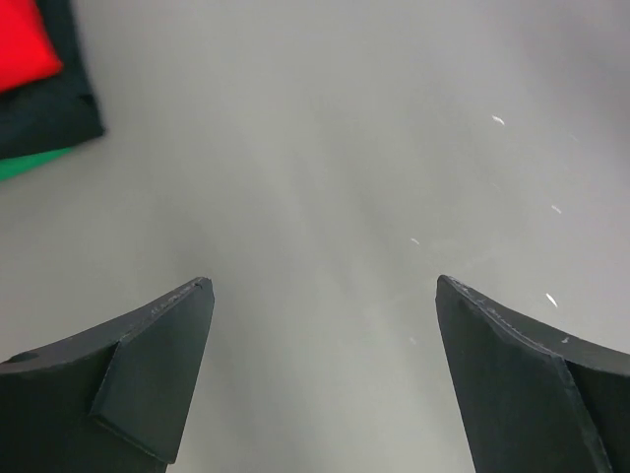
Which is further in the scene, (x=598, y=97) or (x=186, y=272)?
(x=598, y=97)

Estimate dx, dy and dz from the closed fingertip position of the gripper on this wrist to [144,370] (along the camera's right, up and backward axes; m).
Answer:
(-0.044, -0.014, 0.055)

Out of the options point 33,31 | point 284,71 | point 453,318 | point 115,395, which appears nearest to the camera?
point 115,395

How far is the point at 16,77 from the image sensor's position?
289mm

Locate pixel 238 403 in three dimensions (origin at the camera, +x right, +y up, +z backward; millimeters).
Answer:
(-72, -148, -340)

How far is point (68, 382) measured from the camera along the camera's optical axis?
6.7 centimetres

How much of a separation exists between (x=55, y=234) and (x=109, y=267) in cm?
6.1

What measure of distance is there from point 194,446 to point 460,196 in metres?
0.336

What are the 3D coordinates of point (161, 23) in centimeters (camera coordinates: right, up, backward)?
(-16.3, 22.0, -39.1)

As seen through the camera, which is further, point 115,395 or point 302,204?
point 302,204

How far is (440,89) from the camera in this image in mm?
394

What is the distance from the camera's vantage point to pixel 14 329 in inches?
13.39

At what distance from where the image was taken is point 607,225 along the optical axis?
0.382 m

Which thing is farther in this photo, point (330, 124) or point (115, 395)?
point (330, 124)

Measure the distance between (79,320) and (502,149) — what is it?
43.7 centimetres

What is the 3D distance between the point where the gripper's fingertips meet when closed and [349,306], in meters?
0.214

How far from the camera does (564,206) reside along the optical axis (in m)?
0.382

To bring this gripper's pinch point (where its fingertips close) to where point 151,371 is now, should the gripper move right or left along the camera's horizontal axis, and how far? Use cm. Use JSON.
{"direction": "left", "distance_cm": 4.4}

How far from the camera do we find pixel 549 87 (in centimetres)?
40.1

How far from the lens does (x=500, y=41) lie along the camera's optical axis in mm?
406

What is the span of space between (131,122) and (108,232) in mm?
109

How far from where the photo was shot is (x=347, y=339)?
35.2 cm

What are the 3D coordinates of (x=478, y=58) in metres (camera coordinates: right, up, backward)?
(0.168, 0.188, -0.402)

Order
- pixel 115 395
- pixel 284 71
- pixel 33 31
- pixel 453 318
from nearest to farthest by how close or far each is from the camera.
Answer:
pixel 115 395, pixel 453 318, pixel 33 31, pixel 284 71

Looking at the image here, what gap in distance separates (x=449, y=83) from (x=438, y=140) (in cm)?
6.5

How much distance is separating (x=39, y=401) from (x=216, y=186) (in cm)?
32.1

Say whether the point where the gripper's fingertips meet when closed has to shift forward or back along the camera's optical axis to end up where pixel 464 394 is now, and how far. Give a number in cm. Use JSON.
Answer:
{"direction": "back", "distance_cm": 3.1}
